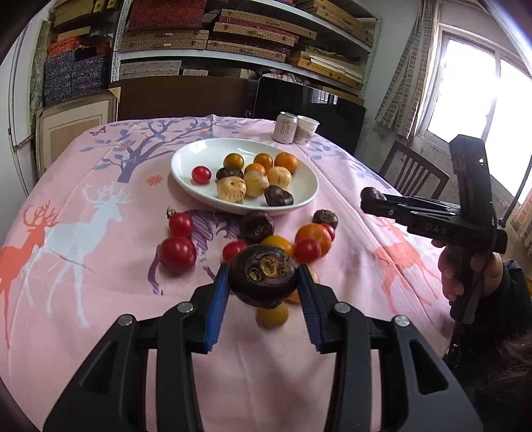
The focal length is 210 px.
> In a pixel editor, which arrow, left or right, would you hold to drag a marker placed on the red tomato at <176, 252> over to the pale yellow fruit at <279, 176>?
right
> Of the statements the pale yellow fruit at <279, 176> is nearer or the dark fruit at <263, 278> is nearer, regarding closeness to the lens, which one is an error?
the pale yellow fruit is nearer
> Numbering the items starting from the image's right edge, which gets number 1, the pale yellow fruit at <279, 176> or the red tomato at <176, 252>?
the pale yellow fruit
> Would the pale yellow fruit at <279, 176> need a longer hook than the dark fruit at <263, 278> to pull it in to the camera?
yes
